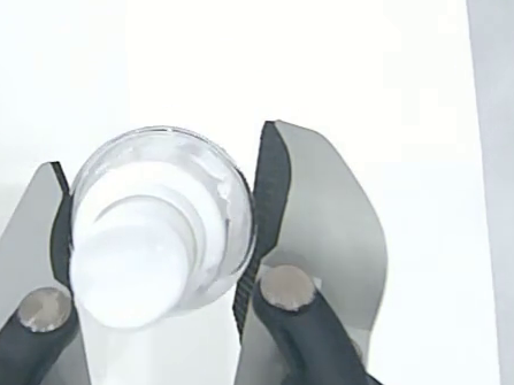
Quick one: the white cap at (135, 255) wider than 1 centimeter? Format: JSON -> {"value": true}
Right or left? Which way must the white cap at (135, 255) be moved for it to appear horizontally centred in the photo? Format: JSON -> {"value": "right"}
